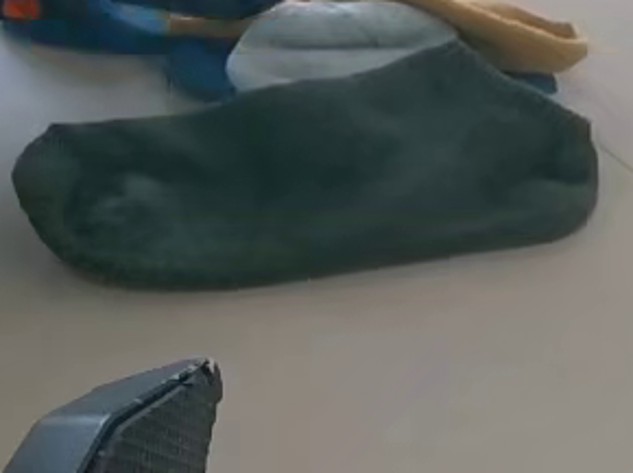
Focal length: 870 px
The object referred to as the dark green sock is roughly 18.2 centimeters long.
